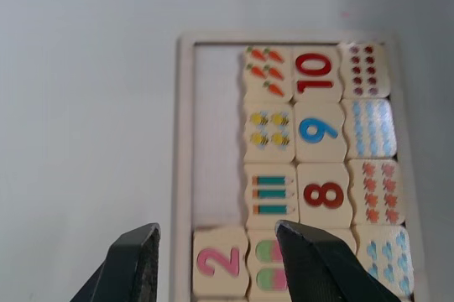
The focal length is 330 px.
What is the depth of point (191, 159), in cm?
18.2
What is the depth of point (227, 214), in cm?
17.4
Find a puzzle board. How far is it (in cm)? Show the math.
Position in the image: (291, 125)
Opposite edges: (174, 215), (417, 215)
Span in the image = 417 - 174 = 243 px
Real span ≈ 13.1 cm
Depth = focal length · real span / span in the image = 330 · 13.1 / 243 = 17.8 cm
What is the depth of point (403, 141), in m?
0.184
